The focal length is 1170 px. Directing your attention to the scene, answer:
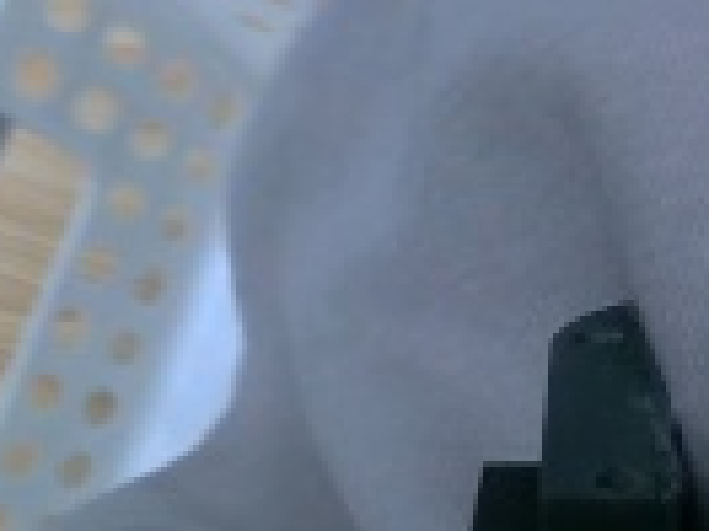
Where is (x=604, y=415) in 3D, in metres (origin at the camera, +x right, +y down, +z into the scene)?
(0.019, 0.011, 0.085)

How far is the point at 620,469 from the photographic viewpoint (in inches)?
3.07

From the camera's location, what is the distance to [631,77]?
9.8 centimetres

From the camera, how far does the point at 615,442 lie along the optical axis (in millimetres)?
81

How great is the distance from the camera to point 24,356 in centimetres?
24.9

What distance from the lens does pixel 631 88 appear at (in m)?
0.097

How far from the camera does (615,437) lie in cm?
8.2

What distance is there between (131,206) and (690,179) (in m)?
0.186

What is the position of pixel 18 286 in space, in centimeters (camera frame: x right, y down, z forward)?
(-7.9, 0.6, 31.2)

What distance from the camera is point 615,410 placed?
0.086 metres

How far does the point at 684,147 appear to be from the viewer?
0.090 meters

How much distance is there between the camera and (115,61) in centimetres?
25.0

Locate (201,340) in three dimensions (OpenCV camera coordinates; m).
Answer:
(-0.032, 0.017, 0.277)
